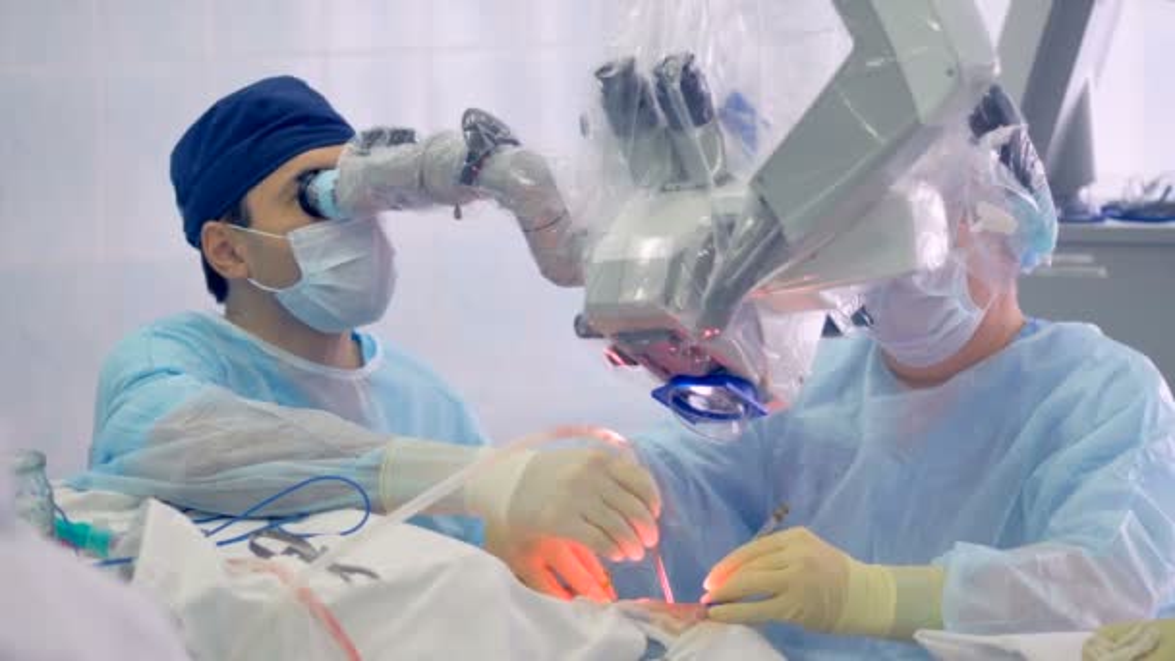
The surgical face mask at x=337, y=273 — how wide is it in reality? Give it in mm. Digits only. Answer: 161
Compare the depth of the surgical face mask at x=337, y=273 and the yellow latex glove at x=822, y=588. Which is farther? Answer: surgical face mask
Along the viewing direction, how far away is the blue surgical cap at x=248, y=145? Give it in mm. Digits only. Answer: 2289
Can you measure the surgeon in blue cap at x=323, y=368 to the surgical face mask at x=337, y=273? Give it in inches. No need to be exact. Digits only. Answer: 6
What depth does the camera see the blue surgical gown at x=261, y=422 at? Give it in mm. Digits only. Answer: 2058
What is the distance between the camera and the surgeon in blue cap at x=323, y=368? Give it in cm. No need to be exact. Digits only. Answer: 232
